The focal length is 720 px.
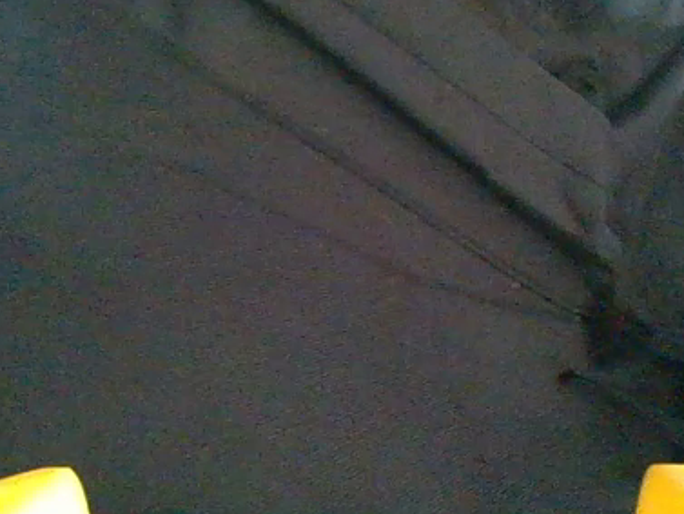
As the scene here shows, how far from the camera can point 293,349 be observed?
205mm

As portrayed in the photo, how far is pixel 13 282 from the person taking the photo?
6.96 inches

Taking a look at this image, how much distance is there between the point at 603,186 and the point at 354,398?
0.122 metres

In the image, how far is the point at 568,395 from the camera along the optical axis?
23.8 centimetres

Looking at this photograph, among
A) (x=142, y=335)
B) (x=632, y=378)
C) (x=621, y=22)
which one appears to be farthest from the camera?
(x=621, y=22)

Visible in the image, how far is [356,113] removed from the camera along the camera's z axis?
0.757 ft

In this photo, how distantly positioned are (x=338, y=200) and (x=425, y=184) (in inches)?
1.28

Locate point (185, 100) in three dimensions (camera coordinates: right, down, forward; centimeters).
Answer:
(-4.6, -4.6, 21.1)

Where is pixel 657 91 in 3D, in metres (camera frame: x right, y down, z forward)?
(0.129, -0.068, 0.288)

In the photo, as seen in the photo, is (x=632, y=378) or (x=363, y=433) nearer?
(x=363, y=433)

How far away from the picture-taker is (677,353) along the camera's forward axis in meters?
0.258

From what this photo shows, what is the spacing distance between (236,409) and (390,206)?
82 mm

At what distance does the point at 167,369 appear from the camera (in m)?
0.189

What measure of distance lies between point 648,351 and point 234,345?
15.2 centimetres

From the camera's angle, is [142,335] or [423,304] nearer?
[142,335]

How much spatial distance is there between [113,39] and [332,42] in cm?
6.7

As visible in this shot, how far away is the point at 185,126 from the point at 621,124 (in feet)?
0.552

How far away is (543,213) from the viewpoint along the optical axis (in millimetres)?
245

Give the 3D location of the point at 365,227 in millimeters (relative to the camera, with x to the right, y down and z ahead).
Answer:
(8, -9, 226)

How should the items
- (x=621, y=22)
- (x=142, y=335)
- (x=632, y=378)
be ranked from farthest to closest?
(x=621, y=22), (x=632, y=378), (x=142, y=335)

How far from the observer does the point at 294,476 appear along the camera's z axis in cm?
19.3

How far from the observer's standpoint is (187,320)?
19.5cm

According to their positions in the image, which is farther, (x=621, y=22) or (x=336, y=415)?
(x=621, y=22)
